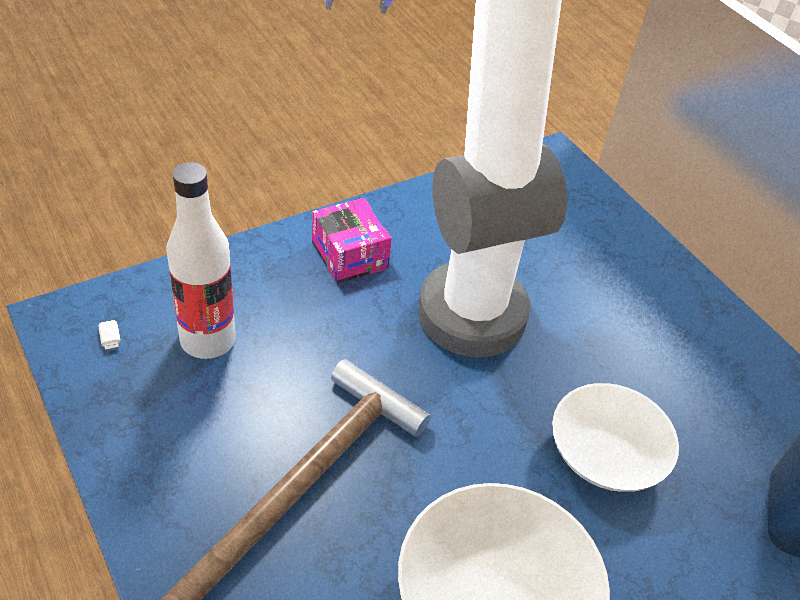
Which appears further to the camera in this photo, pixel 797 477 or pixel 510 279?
pixel 510 279

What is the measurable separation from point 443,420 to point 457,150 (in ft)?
6.300

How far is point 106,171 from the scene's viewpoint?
100.45 inches

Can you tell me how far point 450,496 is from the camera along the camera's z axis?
2.692ft

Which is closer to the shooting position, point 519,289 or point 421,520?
point 421,520

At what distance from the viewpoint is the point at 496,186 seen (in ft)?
2.786

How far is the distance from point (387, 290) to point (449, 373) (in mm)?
137

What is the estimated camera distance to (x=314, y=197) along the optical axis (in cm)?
255.3

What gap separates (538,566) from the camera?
0.824 m

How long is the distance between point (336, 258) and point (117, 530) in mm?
378

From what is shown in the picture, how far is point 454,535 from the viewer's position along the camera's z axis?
0.828 metres

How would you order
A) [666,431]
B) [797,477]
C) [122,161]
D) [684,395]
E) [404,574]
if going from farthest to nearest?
[122,161] > [684,395] > [666,431] > [797,477] > [404,574]

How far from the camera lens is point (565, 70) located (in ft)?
10.211

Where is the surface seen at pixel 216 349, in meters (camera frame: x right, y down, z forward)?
(-0.195, 0.053, 0.953)

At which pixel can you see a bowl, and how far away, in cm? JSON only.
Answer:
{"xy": [615, 437], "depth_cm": 93.2}

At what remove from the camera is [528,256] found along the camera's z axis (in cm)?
111.0

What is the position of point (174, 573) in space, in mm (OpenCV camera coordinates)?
(-200, 243, 796)

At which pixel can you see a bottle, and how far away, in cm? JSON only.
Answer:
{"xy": [200, 269], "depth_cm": 86.0}

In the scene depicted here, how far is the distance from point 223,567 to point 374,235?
0.418 meters
